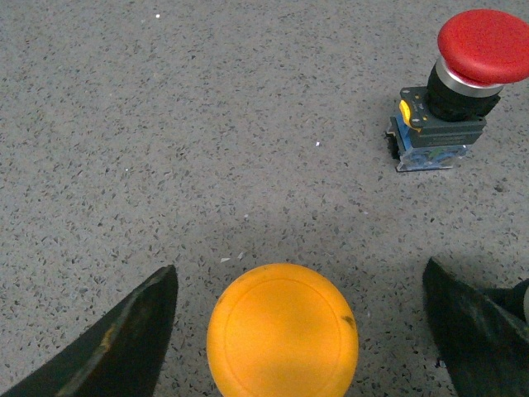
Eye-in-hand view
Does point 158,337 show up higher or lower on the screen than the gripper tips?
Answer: lower
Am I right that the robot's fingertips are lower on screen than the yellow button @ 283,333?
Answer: no
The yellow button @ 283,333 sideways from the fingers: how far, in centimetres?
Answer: left by 0.4 cm
